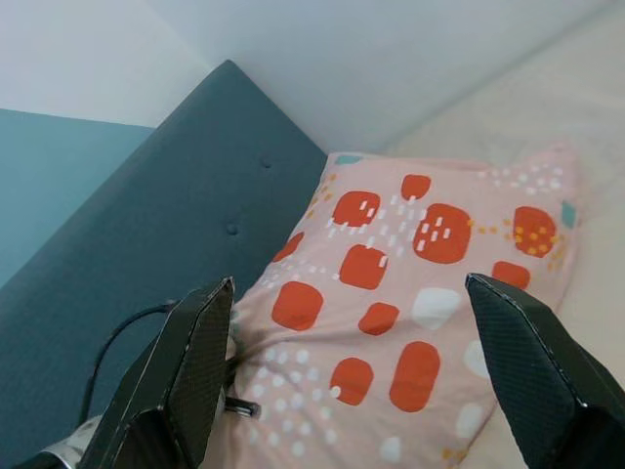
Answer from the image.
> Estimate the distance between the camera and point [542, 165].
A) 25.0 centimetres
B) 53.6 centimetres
B
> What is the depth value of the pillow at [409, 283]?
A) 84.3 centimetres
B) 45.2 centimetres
B
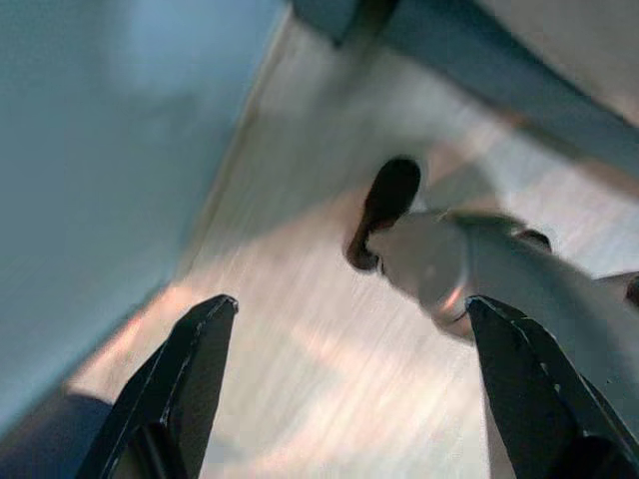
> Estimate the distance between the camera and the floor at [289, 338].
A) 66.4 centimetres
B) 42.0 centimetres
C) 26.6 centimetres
A
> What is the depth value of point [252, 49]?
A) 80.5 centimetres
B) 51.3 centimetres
B
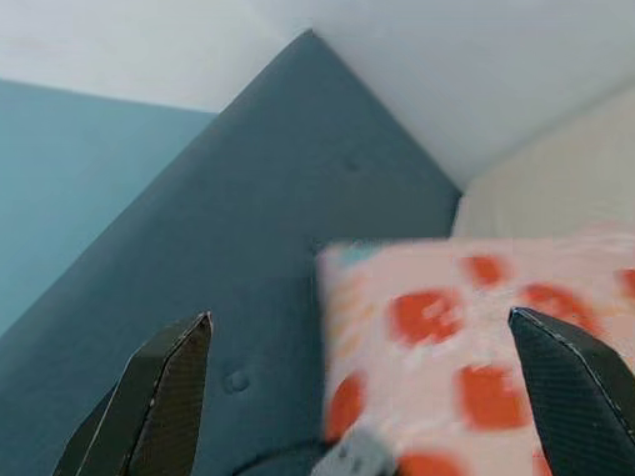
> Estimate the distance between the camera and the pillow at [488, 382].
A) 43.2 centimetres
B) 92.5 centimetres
A
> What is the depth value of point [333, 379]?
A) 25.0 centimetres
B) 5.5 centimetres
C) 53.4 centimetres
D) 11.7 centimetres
C
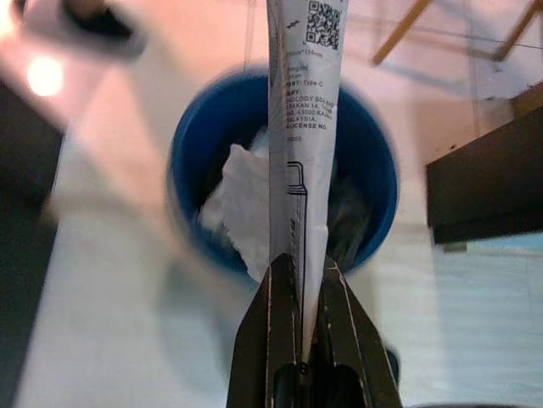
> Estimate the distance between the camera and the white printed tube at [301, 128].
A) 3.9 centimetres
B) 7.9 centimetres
B
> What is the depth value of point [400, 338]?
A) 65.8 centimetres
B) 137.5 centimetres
A
